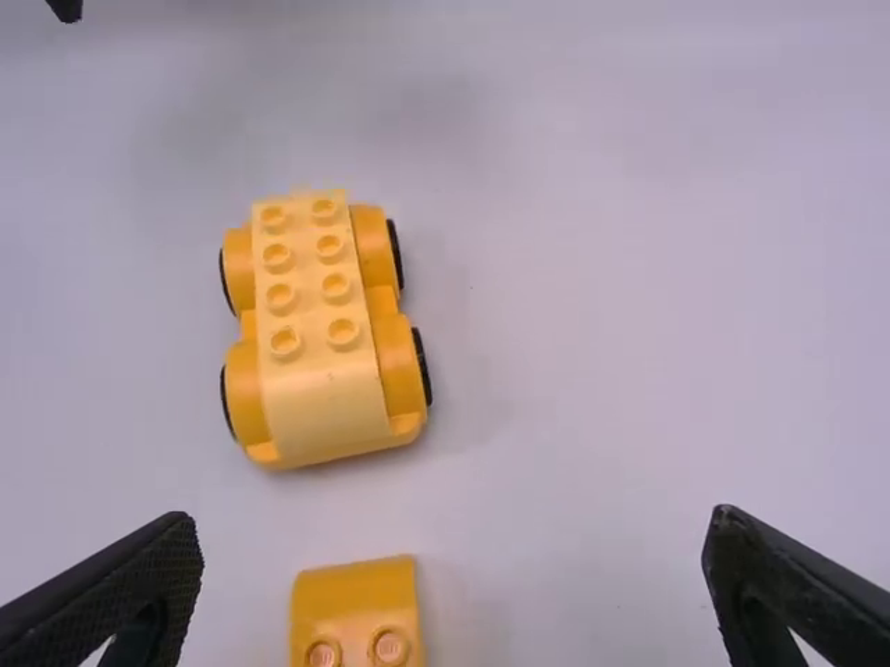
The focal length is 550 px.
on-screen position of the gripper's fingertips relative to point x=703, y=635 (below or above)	above
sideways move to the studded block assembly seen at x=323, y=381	left by 1.3 in
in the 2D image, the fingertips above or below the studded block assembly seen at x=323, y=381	below
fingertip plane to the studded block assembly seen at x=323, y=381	2.3 in
